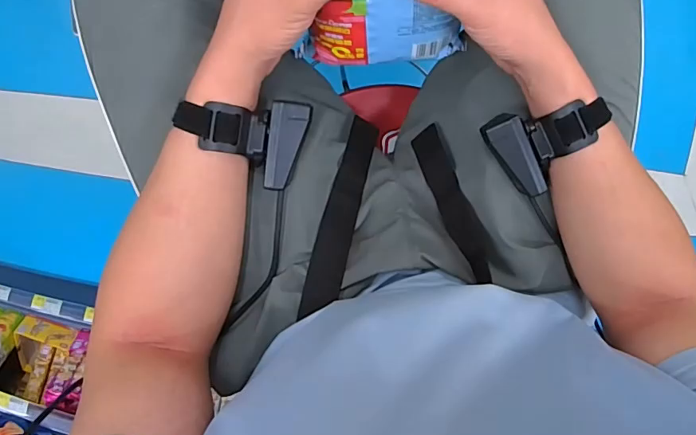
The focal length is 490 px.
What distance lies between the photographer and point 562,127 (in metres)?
0.343

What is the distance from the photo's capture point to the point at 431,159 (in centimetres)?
47.8

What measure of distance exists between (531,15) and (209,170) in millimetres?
261

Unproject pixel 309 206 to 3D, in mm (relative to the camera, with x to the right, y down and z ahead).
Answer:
(-34, -9, 435)

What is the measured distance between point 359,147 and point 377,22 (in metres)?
0.159

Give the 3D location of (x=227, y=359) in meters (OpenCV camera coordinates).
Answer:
(-0.107, 0.130, 0.419)

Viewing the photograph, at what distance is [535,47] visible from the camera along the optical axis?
1.059 ft

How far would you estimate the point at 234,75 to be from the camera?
334 mm

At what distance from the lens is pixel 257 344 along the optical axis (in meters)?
0.420

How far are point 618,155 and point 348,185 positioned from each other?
0.249 meters

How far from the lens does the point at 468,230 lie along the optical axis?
1.416 feet

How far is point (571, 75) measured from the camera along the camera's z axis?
0.331 m

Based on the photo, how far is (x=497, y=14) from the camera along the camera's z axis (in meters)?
0.314

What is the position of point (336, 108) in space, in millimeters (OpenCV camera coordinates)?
(-12, -115, 507)

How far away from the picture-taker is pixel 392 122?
0.581m
